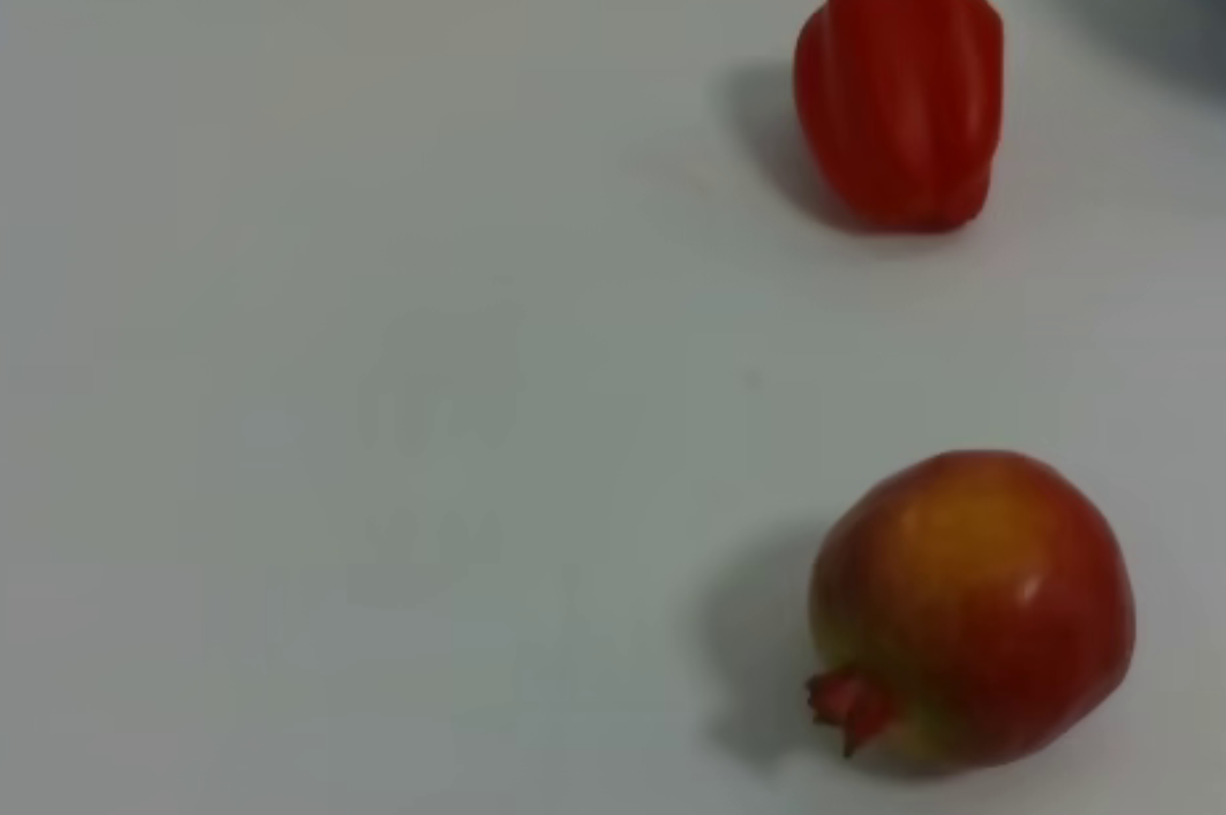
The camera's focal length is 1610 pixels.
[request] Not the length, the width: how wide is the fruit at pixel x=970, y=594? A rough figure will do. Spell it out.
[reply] seventy-six millimetres
